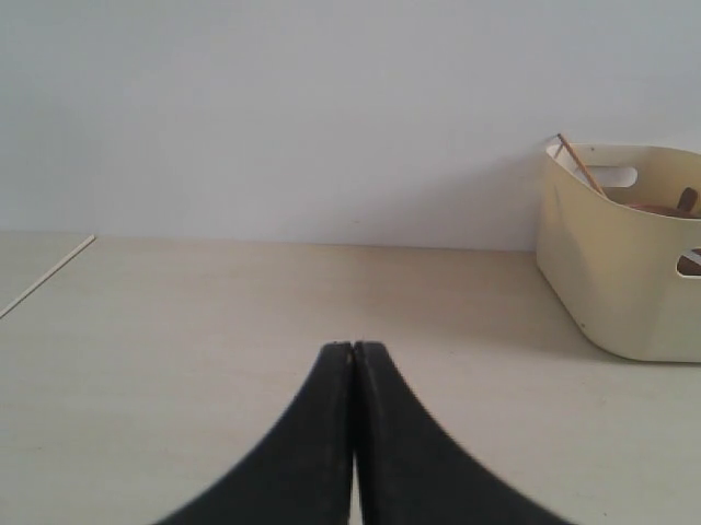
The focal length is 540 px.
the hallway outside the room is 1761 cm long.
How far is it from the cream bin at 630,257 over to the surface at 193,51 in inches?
about 19.1 inches
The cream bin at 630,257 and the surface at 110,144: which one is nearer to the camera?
the cream bin at 630,257
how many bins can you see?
there's one bin.
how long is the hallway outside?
the hallway outside is 1761 cm long.
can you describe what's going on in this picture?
a dark gripper points out over a mostly empty pale surface with a plain light wall behind it. a cream container with some brown items in it stands on the right, and a thin pale strip runs along the left side.
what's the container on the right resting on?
it's resting on the pale, flat surface.
